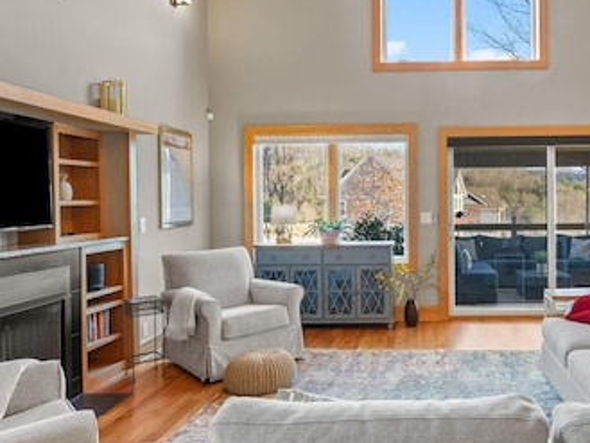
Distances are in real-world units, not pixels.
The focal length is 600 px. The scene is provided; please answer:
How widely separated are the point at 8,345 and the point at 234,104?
3.58m

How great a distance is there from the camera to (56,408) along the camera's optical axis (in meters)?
2.43

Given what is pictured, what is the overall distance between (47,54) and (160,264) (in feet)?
6.72

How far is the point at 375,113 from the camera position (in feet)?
20.3

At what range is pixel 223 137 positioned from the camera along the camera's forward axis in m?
6.58

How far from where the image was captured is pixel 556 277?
6011 millimetres

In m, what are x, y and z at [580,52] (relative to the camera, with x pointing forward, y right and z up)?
(5.69, 2.91, 1.73)

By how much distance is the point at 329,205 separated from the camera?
21.0ft

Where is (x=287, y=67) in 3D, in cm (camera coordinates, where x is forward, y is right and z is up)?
(636, -6, 163)

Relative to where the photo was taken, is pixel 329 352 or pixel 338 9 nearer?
pixel 329 352

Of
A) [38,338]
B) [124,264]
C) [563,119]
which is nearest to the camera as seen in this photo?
[38,338]

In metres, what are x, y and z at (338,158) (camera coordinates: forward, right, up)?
(6.37, 0.47, 0.67)

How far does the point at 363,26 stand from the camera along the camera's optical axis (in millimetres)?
6168

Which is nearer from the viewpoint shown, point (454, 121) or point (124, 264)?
point (124, 264)

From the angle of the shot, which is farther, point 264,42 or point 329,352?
point 264,42

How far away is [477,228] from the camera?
20.1 ft

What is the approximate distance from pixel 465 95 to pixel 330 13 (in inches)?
65.2

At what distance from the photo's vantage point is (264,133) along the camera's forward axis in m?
6.43

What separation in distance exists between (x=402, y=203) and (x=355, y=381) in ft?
8.37

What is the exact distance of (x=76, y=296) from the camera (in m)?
4.08

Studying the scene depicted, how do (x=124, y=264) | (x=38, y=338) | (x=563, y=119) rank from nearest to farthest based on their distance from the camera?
(x=38, y=338), (x=124, y=264), (x=563, y=119)

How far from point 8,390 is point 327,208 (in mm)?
4315

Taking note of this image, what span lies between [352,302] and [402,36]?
2.82 metres
